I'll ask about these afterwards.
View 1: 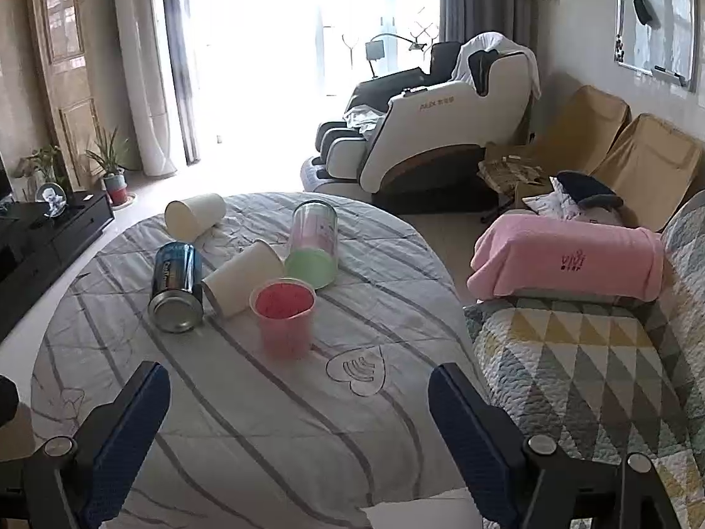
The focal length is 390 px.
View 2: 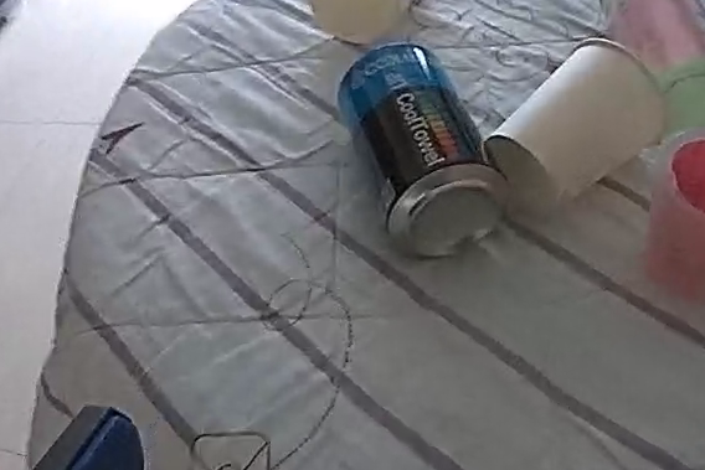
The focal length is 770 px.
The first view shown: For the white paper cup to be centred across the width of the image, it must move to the right.
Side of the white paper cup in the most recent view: right.
